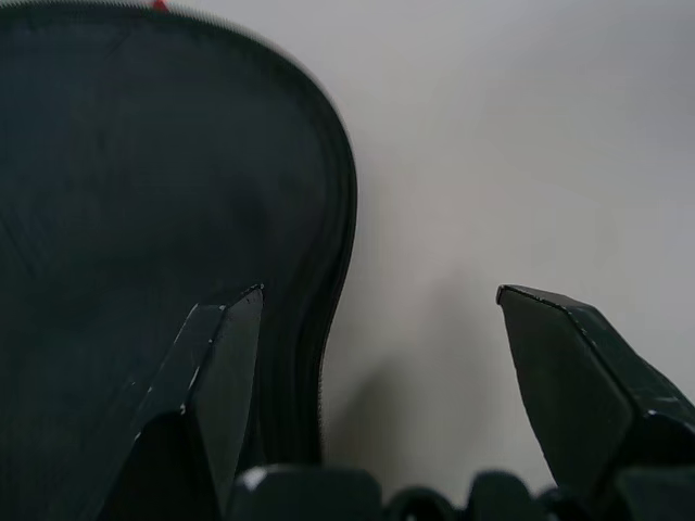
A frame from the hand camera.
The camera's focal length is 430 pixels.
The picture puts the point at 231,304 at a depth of 3 inches.
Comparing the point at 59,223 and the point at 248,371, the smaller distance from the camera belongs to the point at 248,371.
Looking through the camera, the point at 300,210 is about 6 inches away.
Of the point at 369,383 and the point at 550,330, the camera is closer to the point at 550,330.
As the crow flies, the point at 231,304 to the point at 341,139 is 4 inches.
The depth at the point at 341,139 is 7 inches.
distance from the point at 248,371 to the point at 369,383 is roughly 2 inches
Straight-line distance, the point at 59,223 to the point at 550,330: 6 inches.
